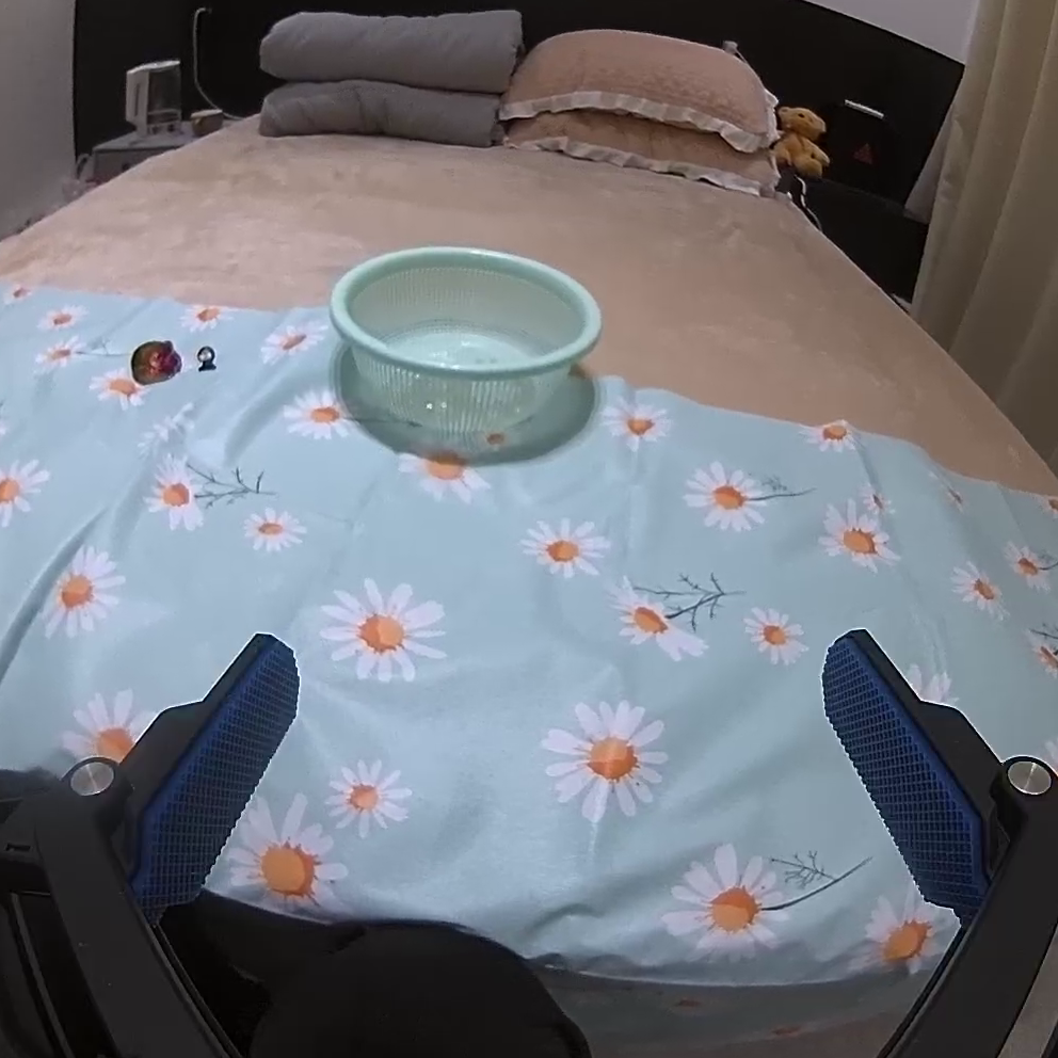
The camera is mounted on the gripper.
| the basket measured width (millimeters) | 175 |
| the basket distance from viewpoint (millimeters) | 584 |
| the teddy bear depth (millimeters) | 1664 |
